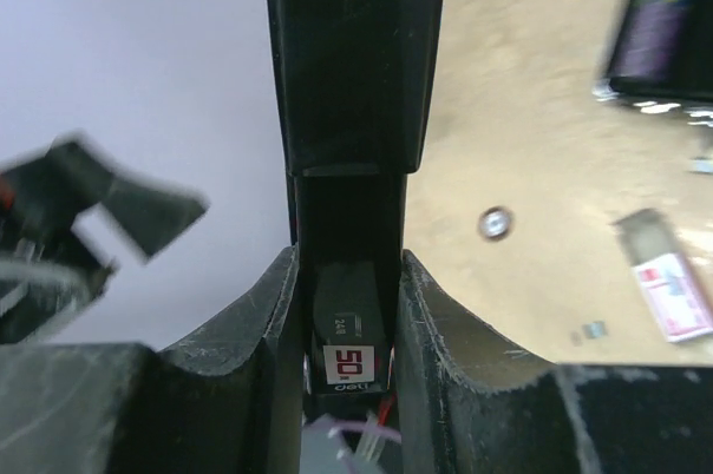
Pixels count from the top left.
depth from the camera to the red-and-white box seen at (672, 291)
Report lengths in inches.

Looks like 16.7 inches.

